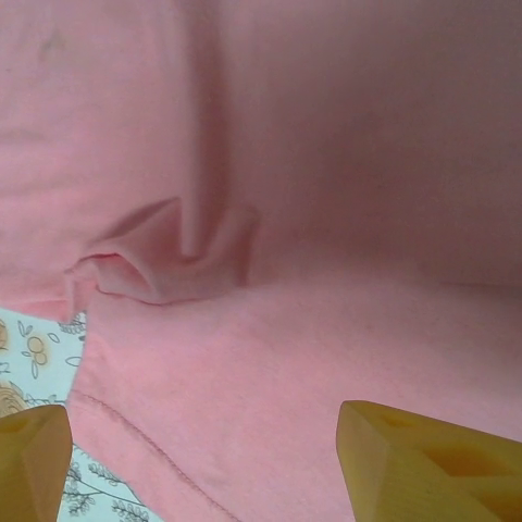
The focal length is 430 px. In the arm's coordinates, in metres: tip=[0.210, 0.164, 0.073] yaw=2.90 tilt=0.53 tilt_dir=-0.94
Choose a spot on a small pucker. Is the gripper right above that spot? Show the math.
Small pucker: pixel (163, 261)
Going straight down, the gripper lands at: (272, 343)
Offset right in the picture ≈ -0.034 m
Offset up in the picture ≈ 0.030 m
Picture right, in the arm's axes = (cos(yaw), sin(yaw)) = (cos(2.90), sin(2.90)) = (-0.971, 0.239)
Picture up, in the arm's axes = (-sin(yaw), cos(yaw)) = (-0.239, -0.971)
Move = offset right * picture right + offset up * picture up = -0.034 * (-0.971, 0.239) + 0.030 * (-0.239, -0.971) = (0.026, -0.037) m
Goal = tip + move = (0.210, 0.164) + (0.026, -0.037) = (0.236, 0.127) m
Distance to move = sqrt(0.026^2 + (-0.037)^2) = 0.045 m
Lined up (within 0.02 m)? 0.045 >= 0.02, so no
